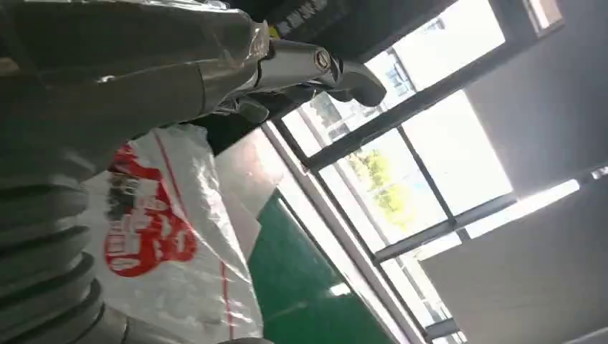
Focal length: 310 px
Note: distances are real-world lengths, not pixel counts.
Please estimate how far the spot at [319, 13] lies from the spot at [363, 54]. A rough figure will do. Approximately 6 cm.
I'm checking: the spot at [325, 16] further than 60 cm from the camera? no
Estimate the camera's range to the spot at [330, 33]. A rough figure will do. I'd say 32 cm.
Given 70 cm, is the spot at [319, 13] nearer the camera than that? yes
